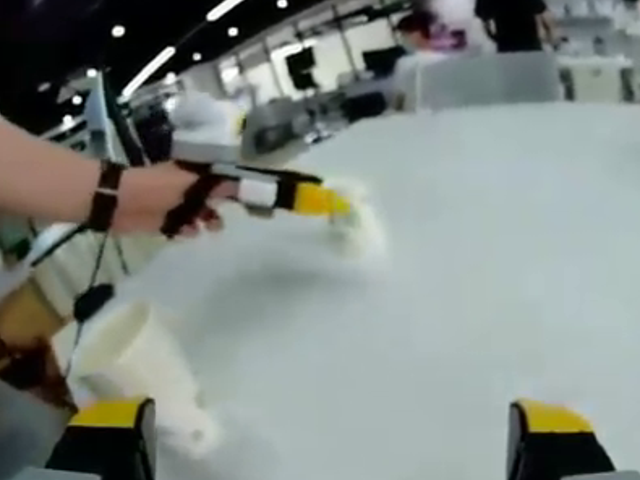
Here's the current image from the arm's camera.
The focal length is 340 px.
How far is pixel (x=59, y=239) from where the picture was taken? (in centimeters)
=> roughly 49.6 centimeters
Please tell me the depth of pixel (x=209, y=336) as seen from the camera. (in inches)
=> roughly 13.2 inches
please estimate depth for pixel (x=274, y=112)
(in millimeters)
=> roughly 5380 millimeters
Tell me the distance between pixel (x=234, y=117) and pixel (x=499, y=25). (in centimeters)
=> roughly 235.4 centimeters
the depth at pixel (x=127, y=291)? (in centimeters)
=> roughly 52.2 centimeters
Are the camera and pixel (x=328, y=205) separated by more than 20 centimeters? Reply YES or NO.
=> YES
